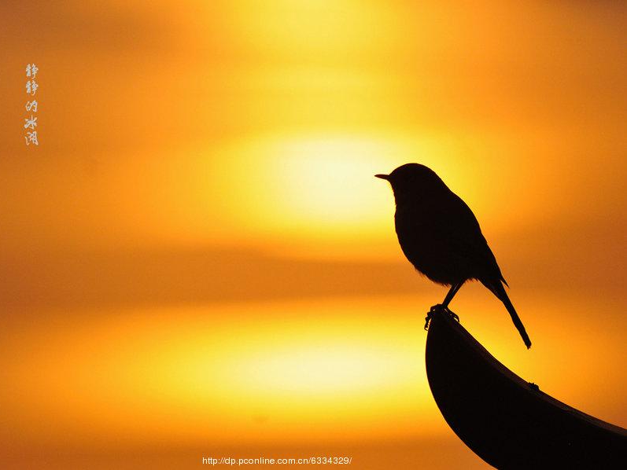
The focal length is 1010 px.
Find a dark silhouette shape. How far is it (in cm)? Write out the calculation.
Position in the image: (444, 236)
Edge pixels: (394, 170), (528, 346)
Size in pixels = sqrt((528 - 394)^2 + (346 - 170)^2) = 221 px
Real size ≈ 12.5 cm
Depth = focal length * real size / size in pixels = 1010 * 12.5 / 221 = 57.1 cm
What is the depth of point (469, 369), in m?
0.491
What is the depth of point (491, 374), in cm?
48.6
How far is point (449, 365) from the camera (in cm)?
49.7
